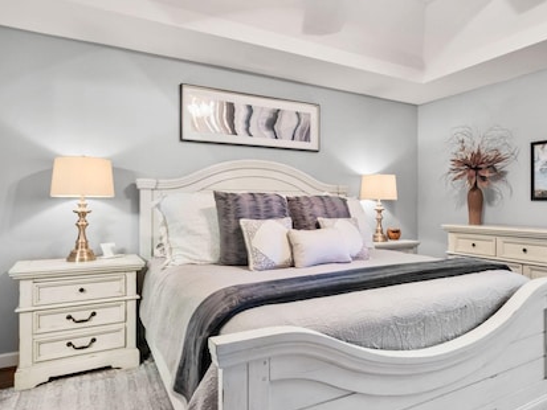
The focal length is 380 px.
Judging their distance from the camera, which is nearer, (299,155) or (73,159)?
(73,159)

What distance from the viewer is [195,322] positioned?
1523 millimetres

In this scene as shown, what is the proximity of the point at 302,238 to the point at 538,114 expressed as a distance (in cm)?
254

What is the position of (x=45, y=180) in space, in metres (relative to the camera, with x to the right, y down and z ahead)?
(-1.58, -0.17, 2.78)

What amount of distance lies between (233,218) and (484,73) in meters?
2.61

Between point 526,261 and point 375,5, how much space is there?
236 cm

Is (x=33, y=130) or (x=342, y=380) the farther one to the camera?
(x=33, y=130)

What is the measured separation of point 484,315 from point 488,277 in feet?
0.87

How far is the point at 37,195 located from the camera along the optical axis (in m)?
2.76

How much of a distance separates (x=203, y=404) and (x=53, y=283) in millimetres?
1598

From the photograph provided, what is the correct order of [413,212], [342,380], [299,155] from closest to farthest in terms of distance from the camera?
[342,380] < [299,155] < [413,212]

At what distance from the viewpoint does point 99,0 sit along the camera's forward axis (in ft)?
7.83

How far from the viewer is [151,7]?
2.52m

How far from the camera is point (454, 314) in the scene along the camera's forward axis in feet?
5.31

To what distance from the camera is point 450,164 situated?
4.02 meters

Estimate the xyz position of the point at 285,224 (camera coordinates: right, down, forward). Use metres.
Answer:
(0.08, 0.12, 2.51)

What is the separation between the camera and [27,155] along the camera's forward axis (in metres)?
2.72

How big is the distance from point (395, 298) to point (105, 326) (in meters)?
1.87

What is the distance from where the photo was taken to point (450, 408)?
5.06 feet

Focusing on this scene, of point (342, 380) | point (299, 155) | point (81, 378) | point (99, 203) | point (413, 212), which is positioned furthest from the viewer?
point (413, 212)

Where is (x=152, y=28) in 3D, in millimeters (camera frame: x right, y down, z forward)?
(-808, -1196, 2625)

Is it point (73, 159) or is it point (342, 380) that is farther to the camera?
point (73, 159)

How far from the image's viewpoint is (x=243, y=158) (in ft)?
11.2
